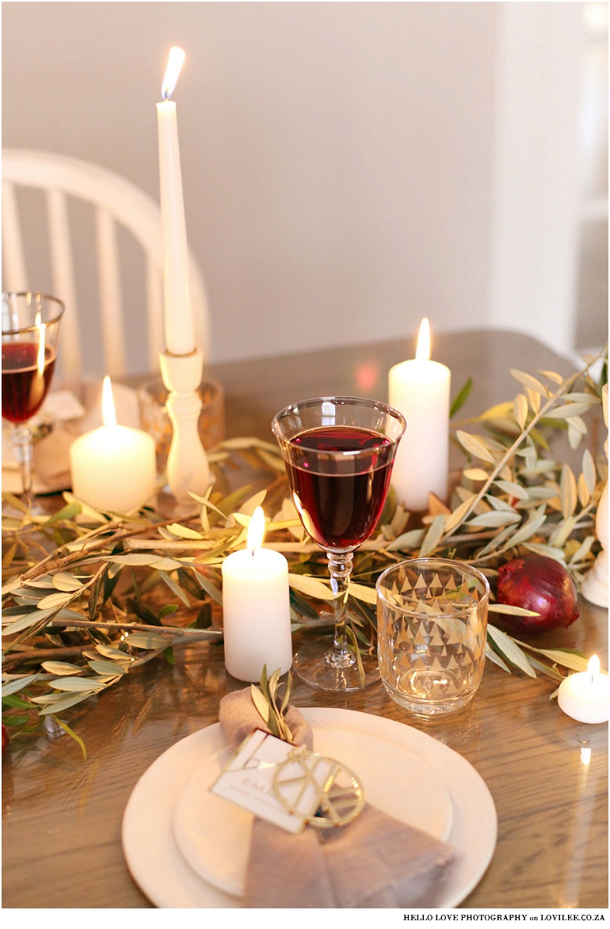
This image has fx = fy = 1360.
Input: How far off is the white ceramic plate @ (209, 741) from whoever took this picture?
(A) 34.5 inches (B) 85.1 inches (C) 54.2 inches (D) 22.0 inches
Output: A
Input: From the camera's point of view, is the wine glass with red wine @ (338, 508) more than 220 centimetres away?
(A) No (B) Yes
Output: A
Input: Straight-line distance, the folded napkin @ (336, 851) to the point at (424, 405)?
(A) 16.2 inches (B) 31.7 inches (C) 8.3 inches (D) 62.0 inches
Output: A
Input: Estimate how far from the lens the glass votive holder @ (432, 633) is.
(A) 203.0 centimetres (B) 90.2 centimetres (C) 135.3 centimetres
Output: B
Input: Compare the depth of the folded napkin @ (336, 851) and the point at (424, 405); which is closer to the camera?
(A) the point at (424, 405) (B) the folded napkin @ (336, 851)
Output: B
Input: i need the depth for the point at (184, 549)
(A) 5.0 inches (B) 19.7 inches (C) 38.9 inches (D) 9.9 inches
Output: C
